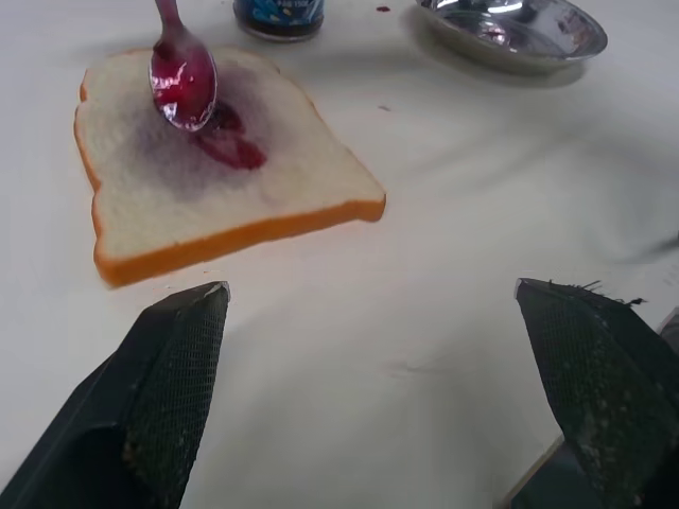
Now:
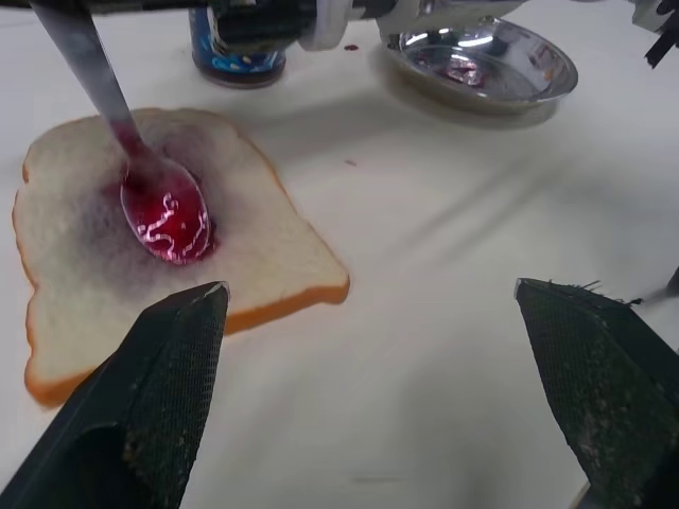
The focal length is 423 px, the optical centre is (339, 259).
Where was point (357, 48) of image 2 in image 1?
[388, 10]
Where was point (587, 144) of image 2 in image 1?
[613, 105]
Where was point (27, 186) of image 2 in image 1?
[85, 103]
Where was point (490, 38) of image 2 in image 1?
[520, 5]
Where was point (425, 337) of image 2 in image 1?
[457, 254]
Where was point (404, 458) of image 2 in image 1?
[437, 350]
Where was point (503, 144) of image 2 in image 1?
[530, 100]
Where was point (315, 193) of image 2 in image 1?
[351, 130]
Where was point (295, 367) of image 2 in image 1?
[335, 270]
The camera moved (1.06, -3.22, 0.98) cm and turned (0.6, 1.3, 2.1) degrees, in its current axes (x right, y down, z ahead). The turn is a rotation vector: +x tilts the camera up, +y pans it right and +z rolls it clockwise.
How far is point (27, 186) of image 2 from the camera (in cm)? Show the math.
Same point in image 1: (85, 103)
Lens distortion: small
Corrected for the turn = (85, 103) rotated by (-0.6, -1.3, -2.1) degrees = (67, 116)
Shift in y = 116 - 186 = -70 px
Pixels from centre = 116 - 259 = -143 px
Depth = (focal length · move down - pixels from centre · move ahead) / shift = (423 · (-3.22) - (-143) · 0.98) / (-70) = (-1362.06 - (-140.14)) / (-70) = -1221.92 / (-70) = 17.5 cm
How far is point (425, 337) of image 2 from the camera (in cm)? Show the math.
Same point in image 1: (457, 254)
Lens distortion: small
Corrected for the turn = (457, 254) rotated by (-0.6, -1.3, -2.1) degrees = (447, 254)
Shift in y = 254 - 337 = -83 px
Pixels from centre = 254 - 259 = -5 px
Depth = (focal length · move down - pixels from centre · move ahead) / shift = (423 · (-3.22) - (-5) · 0.98) / (-83) = (-1362.06 - (-4.9)) / (-83) = -1357.16 / (-83) = 16.4 cm
